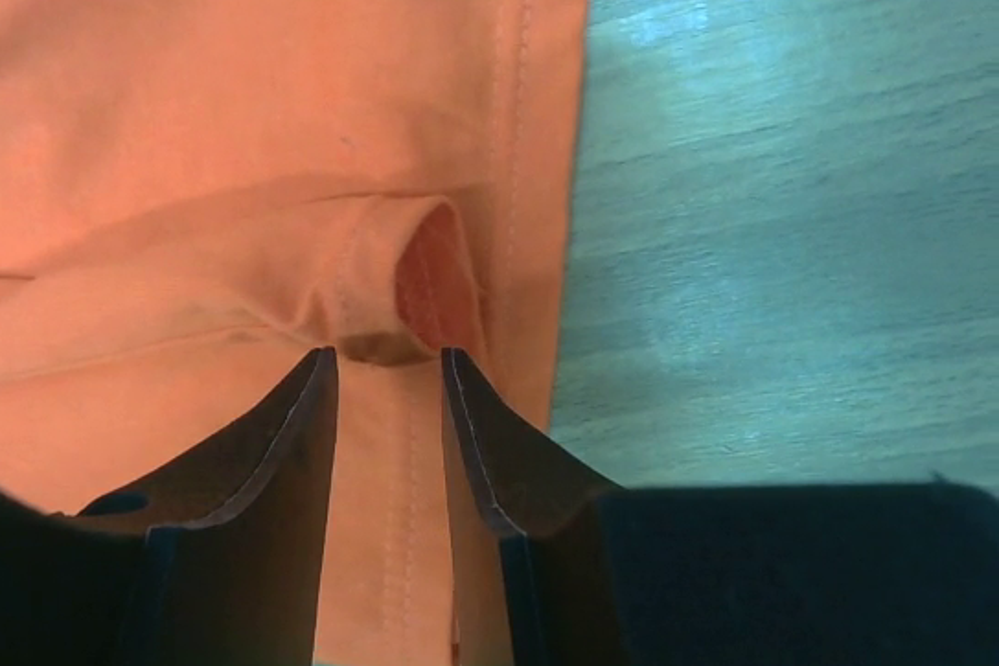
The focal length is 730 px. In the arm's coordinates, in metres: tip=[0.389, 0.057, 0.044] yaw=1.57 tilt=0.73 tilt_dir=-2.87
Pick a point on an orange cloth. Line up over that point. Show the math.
Orange cloth: pixel (195, 102)
Spot straight below the gripper: (406, 344)
Gap right in the picture ≈ -0.055 m
Gap up in the picture ≈ 0.056 m
Picture right, in the arm's axes = (cos(yaw), sin(yaw)) = (cos(1.57), sin(1.57)) = (0.001, 1.000)
Picture up, in the arm's axes = (-sin(yaw), cos(yaw)) = (-1.000, 0.001)
Move = gap right * picture right + gap up * picture up = -0.055 * (0.001, 1.000) + 0.056 * (-1.000, 0.001) = (-0.056, -0.055) m
Goal = tip + move = (0.389, 0.057) + (-0.056, -0.055) = (0.333, 0.002) m
Length of the move = sqrt((-0.056)^2 + (-0.055)^2) = 0.078 m
Lined up already (within 0.02 m)? 0.078 >= 0.02, so no
